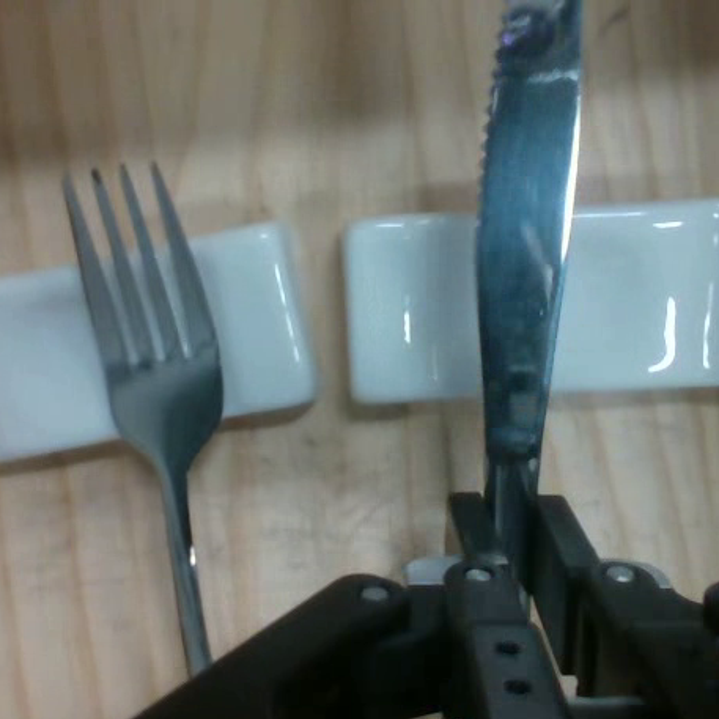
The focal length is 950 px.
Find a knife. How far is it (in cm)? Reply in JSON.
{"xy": [530, 148], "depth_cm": 16.9}
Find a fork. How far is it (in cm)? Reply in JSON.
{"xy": [159, 365], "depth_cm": 22.4}
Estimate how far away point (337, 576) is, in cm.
25.1
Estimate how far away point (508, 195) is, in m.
0.170
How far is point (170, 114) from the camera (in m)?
0.238
